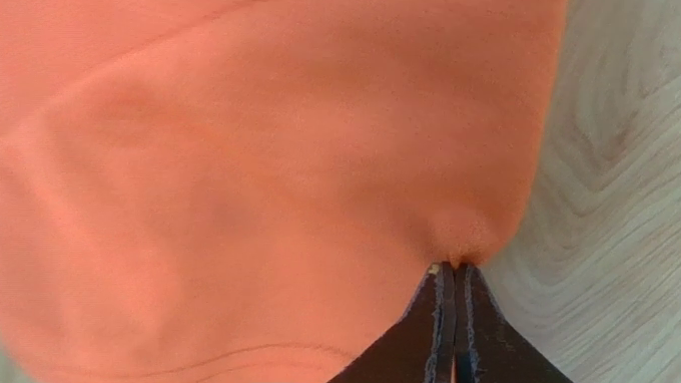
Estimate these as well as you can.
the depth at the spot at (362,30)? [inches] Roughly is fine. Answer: About 6 in.
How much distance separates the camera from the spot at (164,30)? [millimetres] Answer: About 168 mm.
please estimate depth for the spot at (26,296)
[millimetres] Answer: About 226 mm.
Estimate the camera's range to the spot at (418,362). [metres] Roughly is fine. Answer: About 0.09 m.
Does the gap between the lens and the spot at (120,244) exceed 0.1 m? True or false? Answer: True.
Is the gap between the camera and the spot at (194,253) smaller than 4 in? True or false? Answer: False.
